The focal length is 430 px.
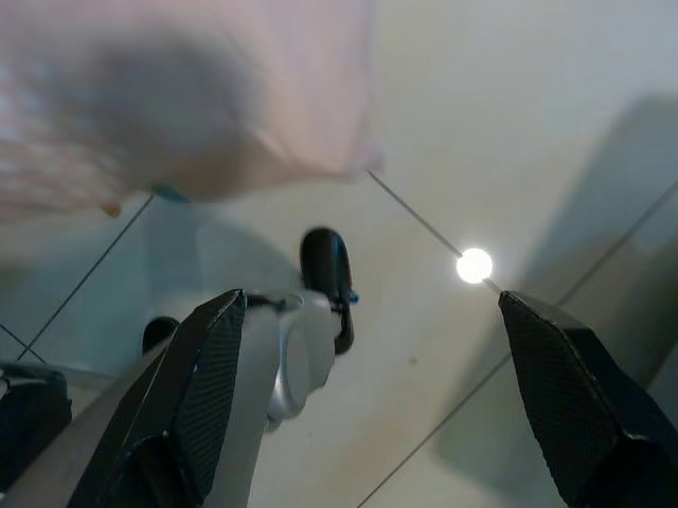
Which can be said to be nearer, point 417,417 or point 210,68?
point 210,68

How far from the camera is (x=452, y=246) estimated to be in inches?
24.56

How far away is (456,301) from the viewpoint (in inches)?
24.79

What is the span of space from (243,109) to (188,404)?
107 mm

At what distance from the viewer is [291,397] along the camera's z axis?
0.314m

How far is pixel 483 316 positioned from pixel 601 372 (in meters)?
0.580

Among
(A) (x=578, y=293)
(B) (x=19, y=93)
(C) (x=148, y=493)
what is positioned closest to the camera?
(C) (x=148, y=493)

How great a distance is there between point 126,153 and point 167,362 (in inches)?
4.18

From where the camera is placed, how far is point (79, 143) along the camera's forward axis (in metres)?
0.151

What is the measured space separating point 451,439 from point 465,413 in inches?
1.84

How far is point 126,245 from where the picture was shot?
67.1cm

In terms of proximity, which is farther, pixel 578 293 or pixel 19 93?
pixel 578 293

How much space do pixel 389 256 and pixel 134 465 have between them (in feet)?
1.894

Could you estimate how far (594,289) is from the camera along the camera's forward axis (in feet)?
2.008

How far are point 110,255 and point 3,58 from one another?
612 mm

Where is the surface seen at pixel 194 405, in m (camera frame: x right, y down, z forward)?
(-0.026, 0.028, 0.076)

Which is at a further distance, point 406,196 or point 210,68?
point 406,196

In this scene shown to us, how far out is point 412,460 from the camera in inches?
25.92

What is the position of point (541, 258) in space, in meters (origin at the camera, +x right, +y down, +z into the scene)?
(0.291, 0.013, 0.614)

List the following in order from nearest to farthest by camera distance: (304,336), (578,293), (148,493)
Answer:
(148,493)
(304,336)
(578,293)

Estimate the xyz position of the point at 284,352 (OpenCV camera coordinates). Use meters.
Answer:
(-0.039, 0.073, 0.303)

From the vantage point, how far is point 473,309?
628 millimetres

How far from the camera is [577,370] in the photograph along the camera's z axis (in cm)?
7.8
